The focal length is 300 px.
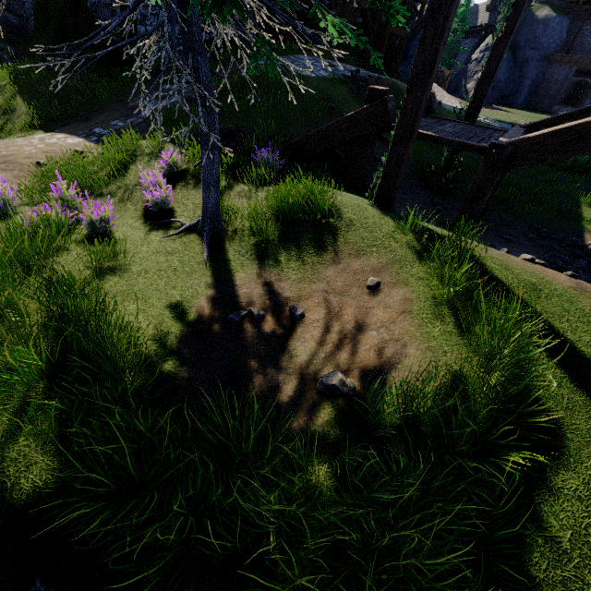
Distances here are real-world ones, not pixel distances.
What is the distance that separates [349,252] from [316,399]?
2.57 m

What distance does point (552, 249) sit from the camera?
25.7ft

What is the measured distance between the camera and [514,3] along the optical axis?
24.4 ft

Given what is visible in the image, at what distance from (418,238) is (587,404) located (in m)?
2.89

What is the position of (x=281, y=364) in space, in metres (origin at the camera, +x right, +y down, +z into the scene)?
(-0.17, 0.80, 3.42)

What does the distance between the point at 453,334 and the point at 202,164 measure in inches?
168

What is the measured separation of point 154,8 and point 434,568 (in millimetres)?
18981

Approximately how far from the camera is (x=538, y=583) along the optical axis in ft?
6.44

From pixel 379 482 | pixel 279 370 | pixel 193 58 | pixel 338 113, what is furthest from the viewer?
pixel 338 113

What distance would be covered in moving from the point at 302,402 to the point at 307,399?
0.20 feet

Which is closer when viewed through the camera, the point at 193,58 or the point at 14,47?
the point at 193,58

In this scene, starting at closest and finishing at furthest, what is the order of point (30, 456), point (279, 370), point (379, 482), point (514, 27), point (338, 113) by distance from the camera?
point (379, 482), point (30, 456), point (279, 370), point (514, 27), point (338, 113)

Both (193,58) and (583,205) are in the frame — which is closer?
(193,58)

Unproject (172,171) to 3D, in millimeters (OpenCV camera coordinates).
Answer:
(-2956, -2978, 7086)

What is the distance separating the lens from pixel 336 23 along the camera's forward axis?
3256mm

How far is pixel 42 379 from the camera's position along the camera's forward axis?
280 centimetres

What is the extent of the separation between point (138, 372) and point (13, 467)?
3.40 feet

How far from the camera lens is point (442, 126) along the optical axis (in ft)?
23.6

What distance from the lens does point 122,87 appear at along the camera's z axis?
12.9 meters

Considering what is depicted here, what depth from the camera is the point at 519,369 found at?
302 centimetres

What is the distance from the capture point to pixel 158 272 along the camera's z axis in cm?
467

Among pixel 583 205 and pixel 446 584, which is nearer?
pixel 446 584

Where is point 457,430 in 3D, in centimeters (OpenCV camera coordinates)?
(134, 112, 245)
